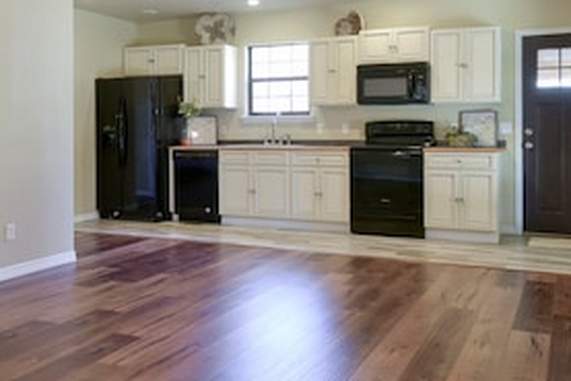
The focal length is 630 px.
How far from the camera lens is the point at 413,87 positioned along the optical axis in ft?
21.9

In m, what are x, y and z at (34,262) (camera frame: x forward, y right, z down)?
(5.06, -2.03, 0.57)

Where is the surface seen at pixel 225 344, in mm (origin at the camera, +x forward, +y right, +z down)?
(3412, -324, 810)

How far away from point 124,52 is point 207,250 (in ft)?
11.3

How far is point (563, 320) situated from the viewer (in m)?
3.87

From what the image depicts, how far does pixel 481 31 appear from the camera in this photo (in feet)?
21.0

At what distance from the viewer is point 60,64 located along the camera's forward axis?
5159 mm

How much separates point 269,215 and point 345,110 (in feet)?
4.98

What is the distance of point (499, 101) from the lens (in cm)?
654

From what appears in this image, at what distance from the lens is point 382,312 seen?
402 cm

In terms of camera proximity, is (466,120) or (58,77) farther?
(466,120)

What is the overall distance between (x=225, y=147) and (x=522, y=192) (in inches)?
130

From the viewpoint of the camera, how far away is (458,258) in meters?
5.59

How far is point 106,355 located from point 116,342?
182mm

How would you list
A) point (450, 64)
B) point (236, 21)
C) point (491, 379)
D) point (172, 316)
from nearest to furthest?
point (491, 379) → point (172, 316) → point (450, 64) → point (236, 21)

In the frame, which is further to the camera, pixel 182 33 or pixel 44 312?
pixel 182 33

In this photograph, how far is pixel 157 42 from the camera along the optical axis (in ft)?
27.1

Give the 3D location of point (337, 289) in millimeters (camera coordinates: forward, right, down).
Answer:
(4571, 357, 689)

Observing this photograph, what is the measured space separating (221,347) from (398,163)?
369 cm

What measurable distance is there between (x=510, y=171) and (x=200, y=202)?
3496 millimetres

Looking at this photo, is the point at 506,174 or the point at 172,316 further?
the point at 506,174

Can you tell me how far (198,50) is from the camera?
765 centimetres

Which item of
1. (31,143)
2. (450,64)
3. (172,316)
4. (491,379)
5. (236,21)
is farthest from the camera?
(236,21)
